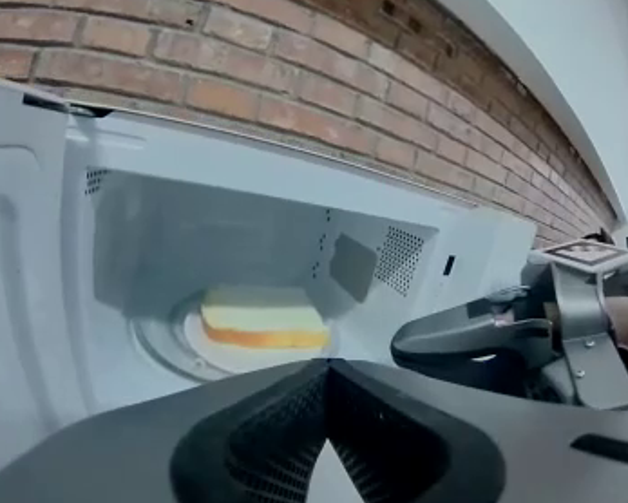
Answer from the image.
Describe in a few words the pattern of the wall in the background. Rows of reddish-brown bricks
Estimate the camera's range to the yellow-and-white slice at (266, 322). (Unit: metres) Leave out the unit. 0.289
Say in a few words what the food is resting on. A round plate
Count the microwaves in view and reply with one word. One
